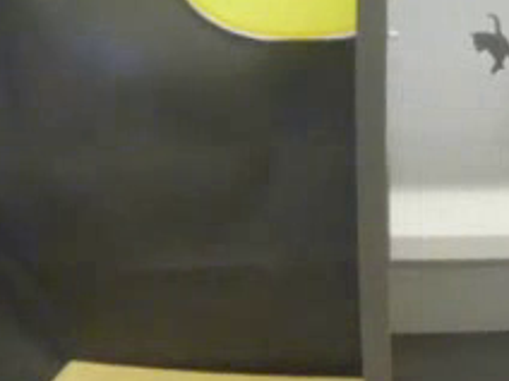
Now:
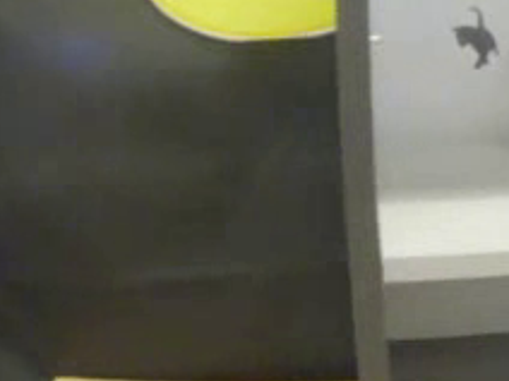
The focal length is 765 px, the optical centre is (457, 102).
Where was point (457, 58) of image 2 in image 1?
[474, 62]
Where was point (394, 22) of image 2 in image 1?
[413, 25]
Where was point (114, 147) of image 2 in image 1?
[140, 138]
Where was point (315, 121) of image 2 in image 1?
[334, 119]
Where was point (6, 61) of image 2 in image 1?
[40, 51]
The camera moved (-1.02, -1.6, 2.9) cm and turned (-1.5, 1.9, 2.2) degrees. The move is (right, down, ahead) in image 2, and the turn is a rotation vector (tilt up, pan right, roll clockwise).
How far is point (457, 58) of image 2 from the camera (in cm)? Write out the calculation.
In image 1: (474, 62)
Lens distortion: too large to triangulate
Depth: about 66.8 cm
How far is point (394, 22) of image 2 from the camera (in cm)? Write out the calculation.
In image 1: (413, 25)
Lens distortion: too large to triangulate
Depth: about 65.6 cm
